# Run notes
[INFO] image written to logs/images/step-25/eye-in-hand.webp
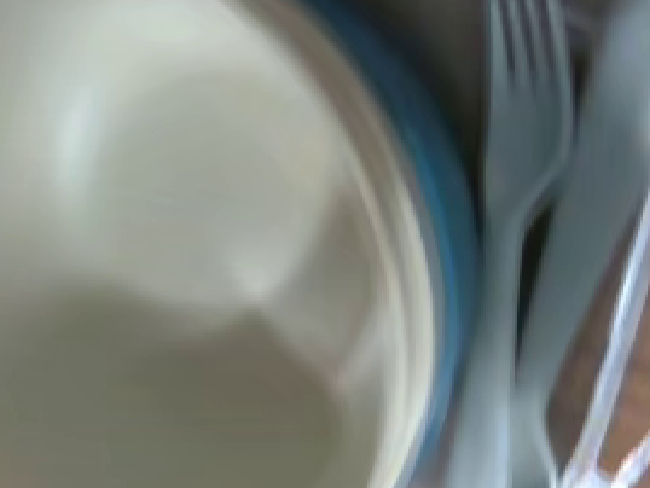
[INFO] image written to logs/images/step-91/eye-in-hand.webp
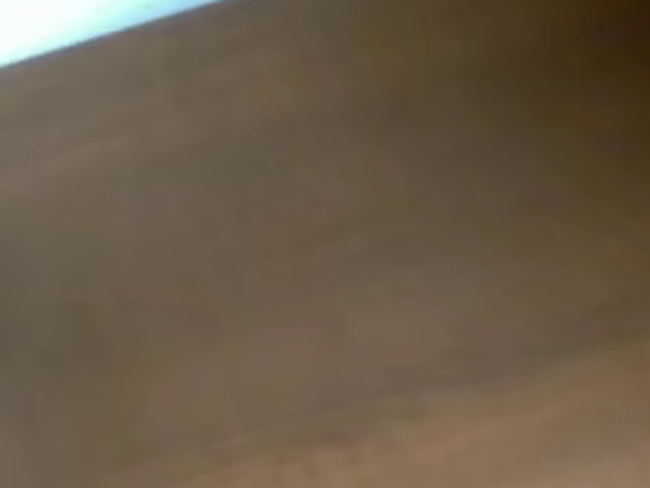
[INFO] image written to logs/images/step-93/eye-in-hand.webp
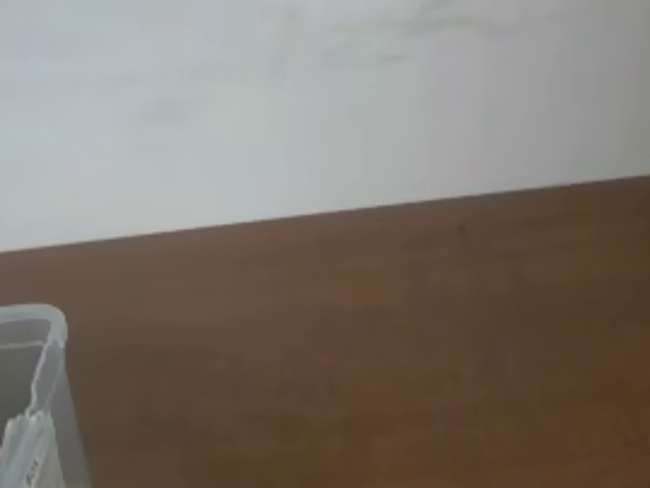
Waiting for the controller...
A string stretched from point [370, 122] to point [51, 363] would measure 15 inches.
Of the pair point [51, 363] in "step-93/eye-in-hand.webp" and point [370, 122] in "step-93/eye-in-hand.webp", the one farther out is point [370, 122] in "step-93/eye-in-hand.webp".
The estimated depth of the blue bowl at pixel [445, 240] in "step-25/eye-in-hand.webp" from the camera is 7 inches.
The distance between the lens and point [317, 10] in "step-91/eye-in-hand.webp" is 28 inches.
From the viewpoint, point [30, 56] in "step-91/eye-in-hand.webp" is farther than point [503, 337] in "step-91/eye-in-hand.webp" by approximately 6 inches.
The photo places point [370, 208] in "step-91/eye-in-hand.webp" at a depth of 23 inches.
